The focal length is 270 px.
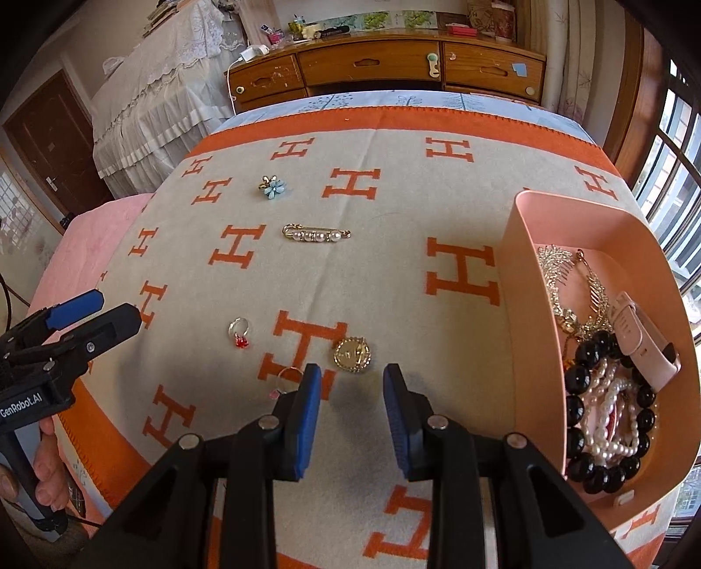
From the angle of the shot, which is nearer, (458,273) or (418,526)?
(418,526)

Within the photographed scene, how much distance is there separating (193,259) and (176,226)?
82mm

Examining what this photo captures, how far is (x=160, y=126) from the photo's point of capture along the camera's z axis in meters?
0.86

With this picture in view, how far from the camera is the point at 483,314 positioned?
0.14m

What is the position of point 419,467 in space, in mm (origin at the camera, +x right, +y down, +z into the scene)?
(20, 48, 65)

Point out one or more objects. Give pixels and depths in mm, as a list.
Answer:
- blue flower brooch (270, 187): 216 mm
- gold round brooch (353, 354): 142 mm
- blanket (395, 210): 189 mm
- pearl pin (316, 234): 185 mm
- pink tray (517, 279): 121 mm

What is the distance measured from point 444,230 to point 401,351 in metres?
0.09

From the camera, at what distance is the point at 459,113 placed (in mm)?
261

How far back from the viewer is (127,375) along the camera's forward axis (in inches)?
6.51

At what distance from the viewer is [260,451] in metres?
0.06

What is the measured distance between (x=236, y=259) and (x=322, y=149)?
0.509 ft

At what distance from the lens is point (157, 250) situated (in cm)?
23.4

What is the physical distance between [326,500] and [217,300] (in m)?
0.15

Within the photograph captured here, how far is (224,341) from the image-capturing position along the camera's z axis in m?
0.16

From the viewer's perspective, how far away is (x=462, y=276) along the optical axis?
15.3 cm

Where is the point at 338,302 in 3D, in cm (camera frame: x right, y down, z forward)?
(-0.7, 0.0, 16.0)

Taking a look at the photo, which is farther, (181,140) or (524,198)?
(181,140)

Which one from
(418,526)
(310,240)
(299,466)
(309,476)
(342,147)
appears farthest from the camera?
(342,147)
